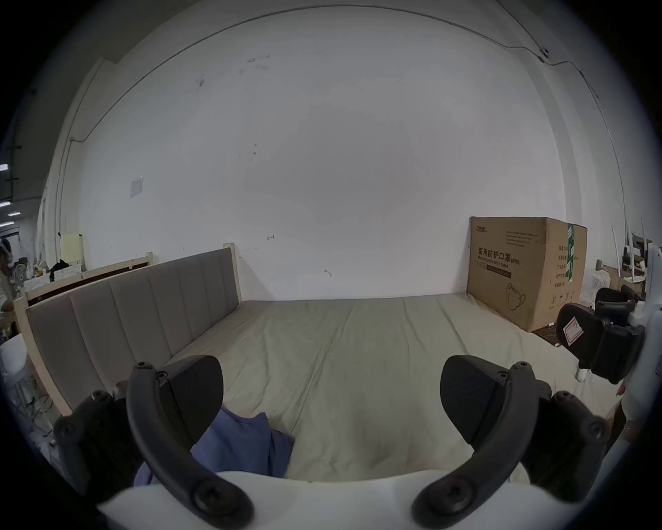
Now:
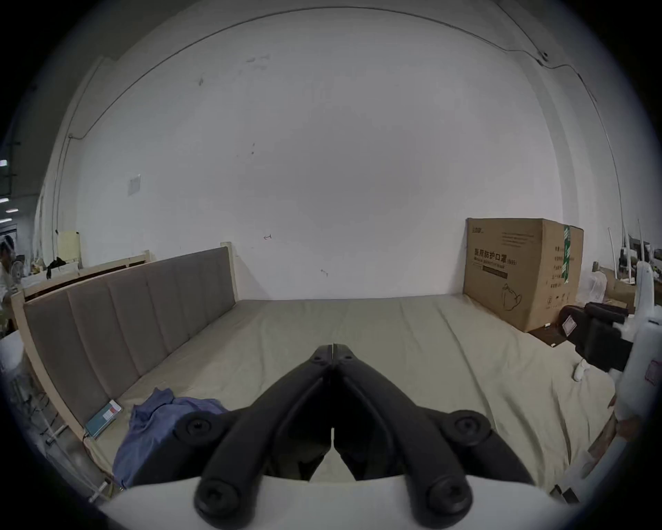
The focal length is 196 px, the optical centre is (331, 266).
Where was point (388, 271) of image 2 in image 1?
[392, 271]
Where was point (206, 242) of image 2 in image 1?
[209, 243]
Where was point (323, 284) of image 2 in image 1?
[327, 284]
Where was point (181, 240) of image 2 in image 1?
[184, 241]
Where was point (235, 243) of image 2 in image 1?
[238, 244]
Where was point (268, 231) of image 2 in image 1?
[271, 232]
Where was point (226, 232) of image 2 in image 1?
[228, 233]
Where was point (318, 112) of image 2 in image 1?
[319, 112]
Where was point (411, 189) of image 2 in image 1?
[414, 188]
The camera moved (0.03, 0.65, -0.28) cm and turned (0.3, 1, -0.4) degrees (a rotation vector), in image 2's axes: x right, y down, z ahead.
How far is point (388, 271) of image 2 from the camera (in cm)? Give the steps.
In image 1: (392, 271)
Lens distortion: small
Corrected for the turn = (392, 271) rotated by (-0.3, -1, 0.4) degrees = (388, 272)
Shift in y = 272 - 271 = 1 px, too small to triangulate
Depth ≈ 112.5 cm
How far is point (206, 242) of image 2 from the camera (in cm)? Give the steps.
In image 1: (209, 243)
Lens distortion: too large to triangulate
Depth ≈ 113.3 cm
